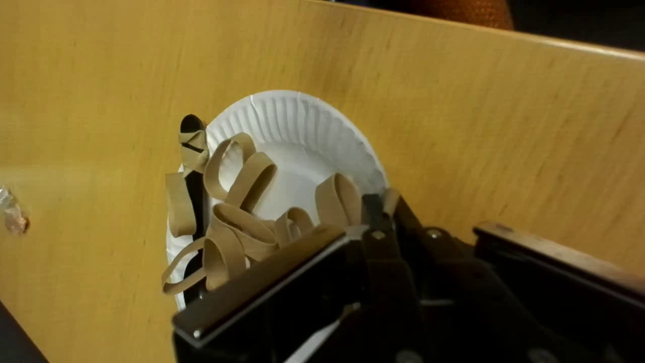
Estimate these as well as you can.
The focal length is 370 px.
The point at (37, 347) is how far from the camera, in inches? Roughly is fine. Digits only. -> 18
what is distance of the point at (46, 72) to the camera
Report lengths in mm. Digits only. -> 387
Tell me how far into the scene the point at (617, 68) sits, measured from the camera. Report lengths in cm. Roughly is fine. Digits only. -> 14
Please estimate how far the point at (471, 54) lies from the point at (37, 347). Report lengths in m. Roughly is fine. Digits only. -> 0.58
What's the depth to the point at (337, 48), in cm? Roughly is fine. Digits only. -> 21
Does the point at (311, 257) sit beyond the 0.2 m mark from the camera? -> no
